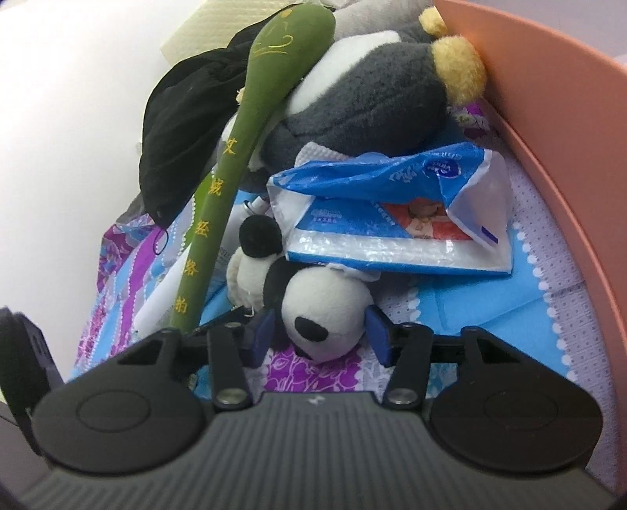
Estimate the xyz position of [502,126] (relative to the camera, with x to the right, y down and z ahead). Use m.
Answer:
(0.134, -0.085, 0.167)

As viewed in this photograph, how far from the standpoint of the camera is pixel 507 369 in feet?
0.204

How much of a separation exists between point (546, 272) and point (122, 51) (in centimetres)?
239.0

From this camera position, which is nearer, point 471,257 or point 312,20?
point 471,257

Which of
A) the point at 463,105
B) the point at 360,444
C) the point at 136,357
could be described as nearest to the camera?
the point at 360,444

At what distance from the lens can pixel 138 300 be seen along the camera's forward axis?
0.450m

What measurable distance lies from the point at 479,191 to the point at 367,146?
0.288 feet

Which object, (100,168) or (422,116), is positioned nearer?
(422,116)

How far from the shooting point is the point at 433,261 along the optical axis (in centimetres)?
15.6

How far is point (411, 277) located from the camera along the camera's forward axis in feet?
0.594

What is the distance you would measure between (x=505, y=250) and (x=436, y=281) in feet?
0.156

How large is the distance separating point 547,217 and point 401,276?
106 mm

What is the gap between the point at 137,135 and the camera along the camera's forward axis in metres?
1.605

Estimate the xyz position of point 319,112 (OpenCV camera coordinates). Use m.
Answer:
(0.002, -0.100, 0.205)

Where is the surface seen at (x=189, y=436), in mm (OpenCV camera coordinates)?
(-26, 39, 45)

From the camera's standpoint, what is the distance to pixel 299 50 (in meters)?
0.218

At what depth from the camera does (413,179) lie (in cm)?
14.4

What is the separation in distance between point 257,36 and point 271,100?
0.322 feet

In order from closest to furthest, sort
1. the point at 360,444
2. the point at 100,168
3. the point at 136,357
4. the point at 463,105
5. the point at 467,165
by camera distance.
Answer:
the point at 360,444 < the point at 136,357 < the point at 467,165 < the point at 463,105 < the point at 100,168

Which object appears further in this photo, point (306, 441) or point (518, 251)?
point (518, 251)

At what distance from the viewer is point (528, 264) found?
5.27 inches

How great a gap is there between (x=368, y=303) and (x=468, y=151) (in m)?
0.102

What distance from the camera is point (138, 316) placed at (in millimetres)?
311
